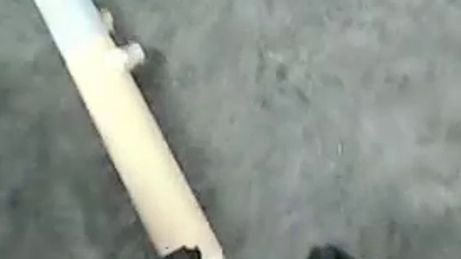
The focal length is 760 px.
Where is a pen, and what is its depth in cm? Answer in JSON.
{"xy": [90, 66], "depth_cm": 17.2}
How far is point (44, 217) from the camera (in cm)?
17.3
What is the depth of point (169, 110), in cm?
17.7
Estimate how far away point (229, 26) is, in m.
0.18
